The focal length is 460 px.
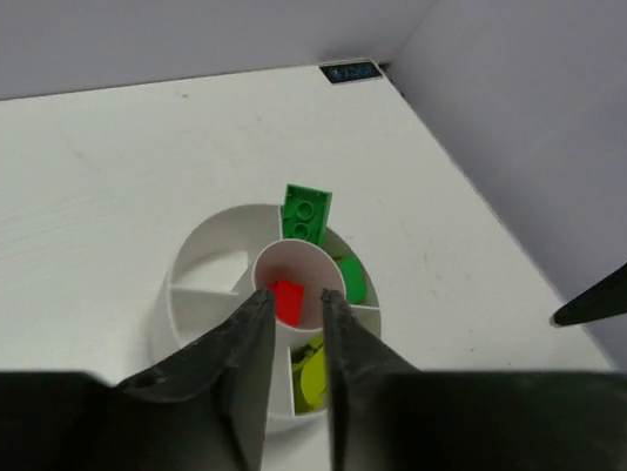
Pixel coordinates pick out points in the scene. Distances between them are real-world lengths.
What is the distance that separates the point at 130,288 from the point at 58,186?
4.12 inches

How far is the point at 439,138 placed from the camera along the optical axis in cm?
70.8

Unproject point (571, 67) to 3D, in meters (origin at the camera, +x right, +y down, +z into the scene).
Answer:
(0.310, -0.202, 0.554)

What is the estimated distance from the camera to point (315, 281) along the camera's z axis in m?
0.308

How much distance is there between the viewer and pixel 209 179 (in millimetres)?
439

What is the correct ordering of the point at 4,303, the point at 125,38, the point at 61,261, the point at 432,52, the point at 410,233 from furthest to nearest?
the point at 432,52 > the point at 410,233 > the point at 125,38 > the point at 61,261 > the point at 4,303

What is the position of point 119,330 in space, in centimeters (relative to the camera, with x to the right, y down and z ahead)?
(-14.1, 6.9, 33.2)

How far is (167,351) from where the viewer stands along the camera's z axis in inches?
10.68

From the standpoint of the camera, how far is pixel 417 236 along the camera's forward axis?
52.5 cm

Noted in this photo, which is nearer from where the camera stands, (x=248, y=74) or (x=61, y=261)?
(x=61, y=261)

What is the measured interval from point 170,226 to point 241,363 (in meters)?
0.330

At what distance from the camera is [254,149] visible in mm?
483

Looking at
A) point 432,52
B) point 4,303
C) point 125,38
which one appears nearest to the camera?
point 4,303

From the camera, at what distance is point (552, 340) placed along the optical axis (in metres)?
0.537

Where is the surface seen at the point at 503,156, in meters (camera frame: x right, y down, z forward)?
(0.266, -0.110, 0.647)

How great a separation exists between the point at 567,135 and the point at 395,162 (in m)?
0.221

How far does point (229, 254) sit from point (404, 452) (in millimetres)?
352

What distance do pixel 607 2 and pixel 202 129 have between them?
46.4cm

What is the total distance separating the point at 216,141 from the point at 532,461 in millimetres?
464

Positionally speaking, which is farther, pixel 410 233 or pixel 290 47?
pixel 290 47

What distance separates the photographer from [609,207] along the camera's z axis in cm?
56.7

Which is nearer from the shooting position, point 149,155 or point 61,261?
point 61,261

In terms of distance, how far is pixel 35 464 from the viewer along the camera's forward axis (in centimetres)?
3.0
